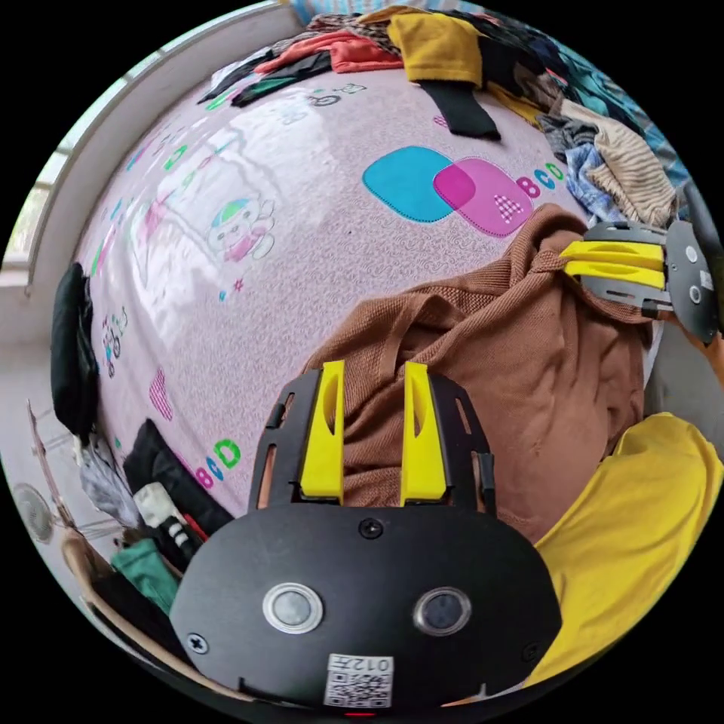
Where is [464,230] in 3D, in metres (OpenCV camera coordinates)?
(0.111, -0.154, 0.191)

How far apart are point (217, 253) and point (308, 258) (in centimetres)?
15.1

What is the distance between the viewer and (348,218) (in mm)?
200

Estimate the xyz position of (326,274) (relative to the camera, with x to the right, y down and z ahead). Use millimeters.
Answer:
(-41, -99, 209)

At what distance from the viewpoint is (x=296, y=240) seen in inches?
8.25

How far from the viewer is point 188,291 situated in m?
0.237

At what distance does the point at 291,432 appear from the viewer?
79 millimetres

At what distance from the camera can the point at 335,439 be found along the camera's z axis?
0.078m

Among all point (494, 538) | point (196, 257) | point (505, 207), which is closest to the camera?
point (494, 538)

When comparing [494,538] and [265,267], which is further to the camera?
[265,267]

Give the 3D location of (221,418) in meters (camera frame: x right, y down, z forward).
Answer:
(-0.192, 0.066, 0.241)

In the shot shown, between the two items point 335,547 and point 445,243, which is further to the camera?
point 445,243

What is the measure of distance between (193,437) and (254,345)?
0.196m

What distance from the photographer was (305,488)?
0.062 metres

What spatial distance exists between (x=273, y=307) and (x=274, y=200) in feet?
0.499

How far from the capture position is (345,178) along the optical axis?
19.5cm

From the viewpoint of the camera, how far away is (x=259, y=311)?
0.732 ft

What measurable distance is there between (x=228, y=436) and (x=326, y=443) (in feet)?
0.804

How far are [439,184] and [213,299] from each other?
1.054 feet

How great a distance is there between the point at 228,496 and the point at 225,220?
0.423m

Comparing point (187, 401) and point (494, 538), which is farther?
point (187, 401)

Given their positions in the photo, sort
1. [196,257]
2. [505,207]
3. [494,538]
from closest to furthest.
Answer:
[494,538]
[505,207]
[196,257]

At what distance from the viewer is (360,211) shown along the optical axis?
198 mm
